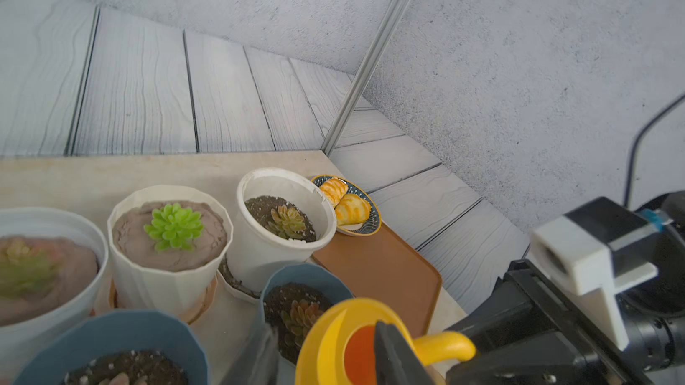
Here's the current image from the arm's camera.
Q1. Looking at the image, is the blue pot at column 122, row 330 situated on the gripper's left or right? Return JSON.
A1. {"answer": "left"}

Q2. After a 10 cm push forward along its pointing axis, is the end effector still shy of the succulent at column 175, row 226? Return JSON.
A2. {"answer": true}

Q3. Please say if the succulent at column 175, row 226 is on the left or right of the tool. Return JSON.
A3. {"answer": "left"}

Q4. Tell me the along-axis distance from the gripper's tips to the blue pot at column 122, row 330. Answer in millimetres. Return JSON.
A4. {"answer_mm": 108}

